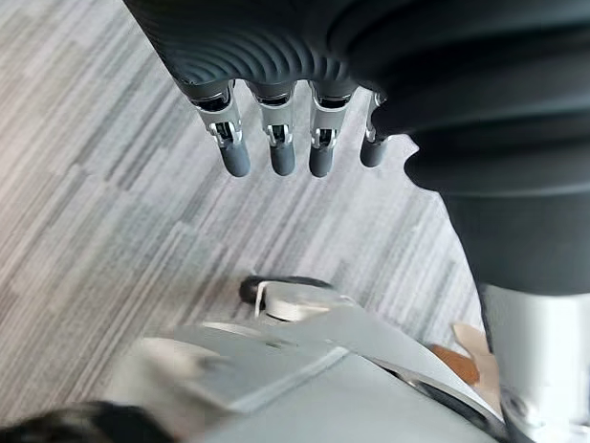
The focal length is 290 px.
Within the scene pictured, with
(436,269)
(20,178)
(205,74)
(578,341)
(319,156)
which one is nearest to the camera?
(578,341)

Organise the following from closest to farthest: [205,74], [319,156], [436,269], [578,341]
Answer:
[578,341], [205,74], [319,156], [436,269]

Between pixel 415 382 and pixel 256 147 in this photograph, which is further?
pixel 256 147

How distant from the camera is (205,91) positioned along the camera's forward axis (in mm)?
110

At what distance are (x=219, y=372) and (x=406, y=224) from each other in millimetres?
534

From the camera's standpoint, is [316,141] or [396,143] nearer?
[316,141]

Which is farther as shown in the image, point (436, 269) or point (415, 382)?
point (436, 269)

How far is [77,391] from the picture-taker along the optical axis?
0.460 m

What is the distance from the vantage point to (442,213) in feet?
1.992

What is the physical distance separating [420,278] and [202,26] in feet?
1.990

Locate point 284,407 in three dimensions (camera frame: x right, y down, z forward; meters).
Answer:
(-0.004, 0.074, 0.114)

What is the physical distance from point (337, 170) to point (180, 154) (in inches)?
11.61

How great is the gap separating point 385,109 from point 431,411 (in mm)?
123

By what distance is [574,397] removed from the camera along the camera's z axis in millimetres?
71

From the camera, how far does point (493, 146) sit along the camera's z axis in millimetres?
54

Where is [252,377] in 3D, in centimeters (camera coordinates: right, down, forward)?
(-1.9, 7.1, 13.2)

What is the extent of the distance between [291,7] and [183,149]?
1.706 ft

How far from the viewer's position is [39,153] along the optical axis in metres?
0.494

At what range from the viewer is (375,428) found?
0.105m

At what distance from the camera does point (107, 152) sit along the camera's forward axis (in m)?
0.512

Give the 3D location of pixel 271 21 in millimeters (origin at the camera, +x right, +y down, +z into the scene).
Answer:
(-5, -45, 67)

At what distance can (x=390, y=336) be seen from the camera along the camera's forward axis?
210mm

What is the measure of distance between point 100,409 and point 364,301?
0.507m
